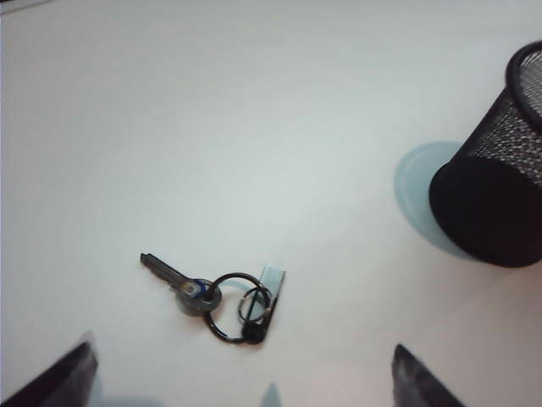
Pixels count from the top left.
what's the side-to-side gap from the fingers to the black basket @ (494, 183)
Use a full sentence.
The sideways correction needed to align the end effector with the black basket @ (494, 183) is 12.5 cm to the right.
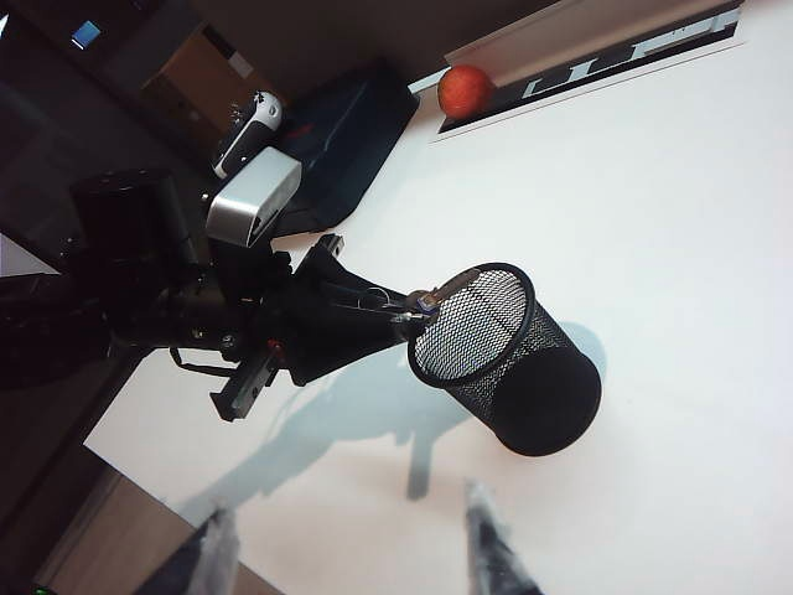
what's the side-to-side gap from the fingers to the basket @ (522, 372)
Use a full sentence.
The sideways correction needed to align the end effector with the basket @ (522, 372) is 7.4 cm to the right.
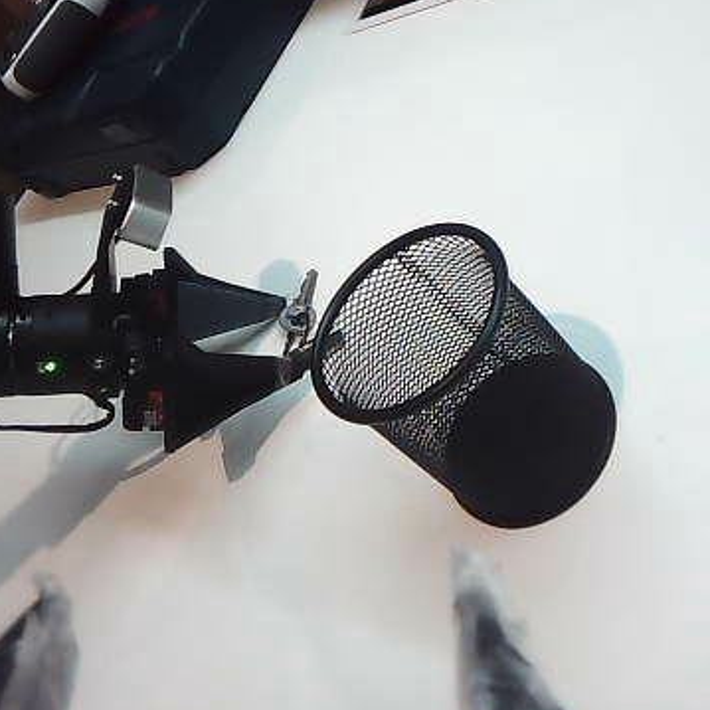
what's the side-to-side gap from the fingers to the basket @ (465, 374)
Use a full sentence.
The sideways correction needed to align the end effector with the basket @ (465, 374) is 4.6 cm to the right.
